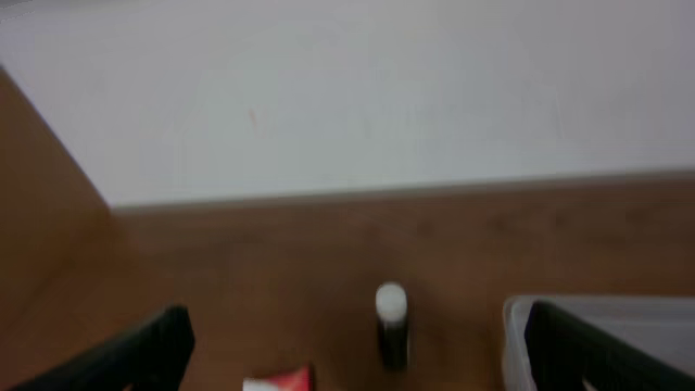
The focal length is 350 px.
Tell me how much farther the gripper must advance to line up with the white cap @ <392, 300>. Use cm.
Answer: 19.1 cm along the approach axis.
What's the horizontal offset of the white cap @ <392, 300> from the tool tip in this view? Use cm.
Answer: Roughly 4.1 cm to the right for the white cap @ <392, 300>.
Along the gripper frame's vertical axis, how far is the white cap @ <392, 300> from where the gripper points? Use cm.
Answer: The up/down move of the end effector in its own frame that lines it up with the white cap @ <392, 300> is 16.8 cm down.
